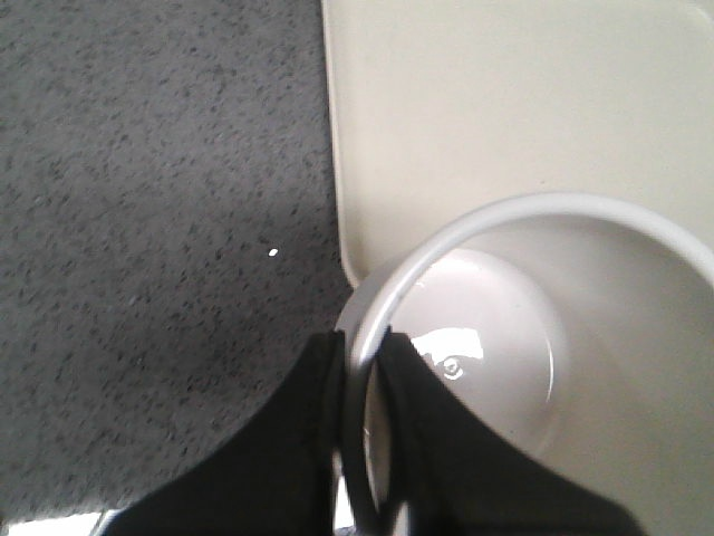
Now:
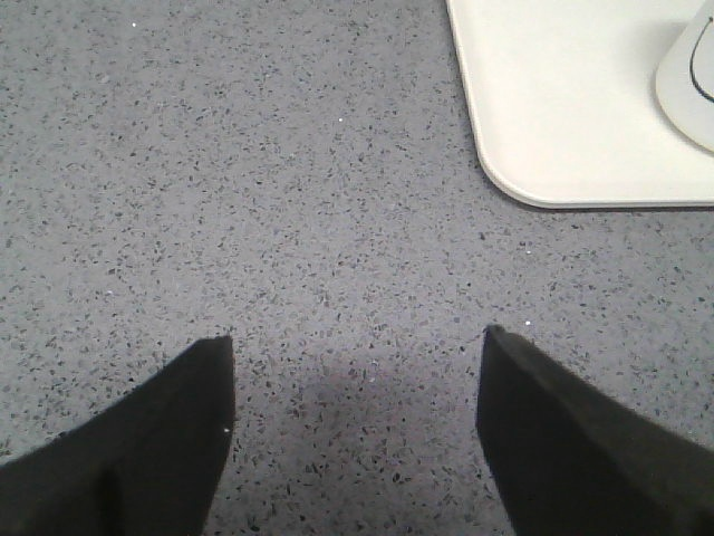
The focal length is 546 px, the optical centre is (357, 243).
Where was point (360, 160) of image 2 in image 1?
[217, 260]
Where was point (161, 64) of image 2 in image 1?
out of view
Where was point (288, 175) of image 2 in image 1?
[136, 283]
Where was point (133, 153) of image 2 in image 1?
out of view
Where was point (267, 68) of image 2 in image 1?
[110, 140]
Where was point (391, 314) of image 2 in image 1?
hidden
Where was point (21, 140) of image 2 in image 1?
out of view
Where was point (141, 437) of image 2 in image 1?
on the gripper
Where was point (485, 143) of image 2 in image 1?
[348, 236]
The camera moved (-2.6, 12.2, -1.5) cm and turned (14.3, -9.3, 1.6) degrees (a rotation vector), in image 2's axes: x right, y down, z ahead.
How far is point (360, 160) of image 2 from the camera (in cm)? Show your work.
In image 1: (217, 260)
Lens distortion: small
With the camera's turn undone = (217, 260) rotated by (-14.3, 9.3, -1.6) degrees = (308, 401)
Shift in y = 401 − 160 = 241 px
Pixels from centre = 401 − 243 = 158 px
Depth = (focal length × move down − pixels from centre × move ahead) ÷ shift = (546 × 12.2 − 158 × (-1.5)) ÷ 241 = (6661.2 − (-237)) ÷ 241 = 6898.2 ÷ 241 = 28.6 cm
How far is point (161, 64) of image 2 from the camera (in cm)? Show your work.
In image 1: out of view, so can't triangulate
Estimated depth ≈ 30.4 cm
